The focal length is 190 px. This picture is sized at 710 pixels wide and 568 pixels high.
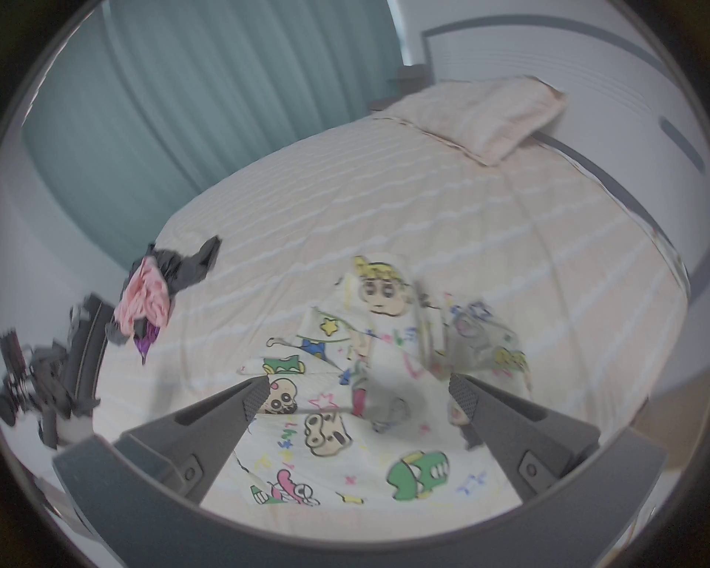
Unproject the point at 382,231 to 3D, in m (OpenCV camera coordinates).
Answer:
(0.045, -0.087, 0.308)

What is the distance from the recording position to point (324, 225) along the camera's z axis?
1.177 ft

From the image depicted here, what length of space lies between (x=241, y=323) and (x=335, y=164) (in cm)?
51.1

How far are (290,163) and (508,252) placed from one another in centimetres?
79.7

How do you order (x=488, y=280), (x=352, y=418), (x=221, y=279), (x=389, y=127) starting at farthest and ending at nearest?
(x=389, y=127)
(x=221, y=279)
(x=488, y=280)
(x=352, y=418)

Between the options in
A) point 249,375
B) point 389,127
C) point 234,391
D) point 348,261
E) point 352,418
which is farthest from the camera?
point 389,127

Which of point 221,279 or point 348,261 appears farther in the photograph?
point 221,279

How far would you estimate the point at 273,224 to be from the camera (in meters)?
0.42

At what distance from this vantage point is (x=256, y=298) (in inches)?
11.88

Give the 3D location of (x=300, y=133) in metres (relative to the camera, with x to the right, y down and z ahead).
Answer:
(-0.383, -1.058, 1.095)

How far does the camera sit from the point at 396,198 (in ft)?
1.14

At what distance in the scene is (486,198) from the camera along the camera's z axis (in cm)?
29.0

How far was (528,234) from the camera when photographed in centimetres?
23.0

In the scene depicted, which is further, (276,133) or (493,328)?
(276,133)

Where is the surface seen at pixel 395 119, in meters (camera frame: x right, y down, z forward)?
(0.173, -0.711, 0.655)

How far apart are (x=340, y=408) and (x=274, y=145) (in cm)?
155.8

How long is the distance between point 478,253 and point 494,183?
20.8cm

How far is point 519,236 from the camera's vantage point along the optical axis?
0.768ft

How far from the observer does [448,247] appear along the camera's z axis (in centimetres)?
25.7

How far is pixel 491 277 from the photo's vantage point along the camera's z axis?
8.52 inches

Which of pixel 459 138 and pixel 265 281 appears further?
pixel 459 138

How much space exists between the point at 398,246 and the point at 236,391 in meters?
0.27

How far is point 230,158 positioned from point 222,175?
0.15 m
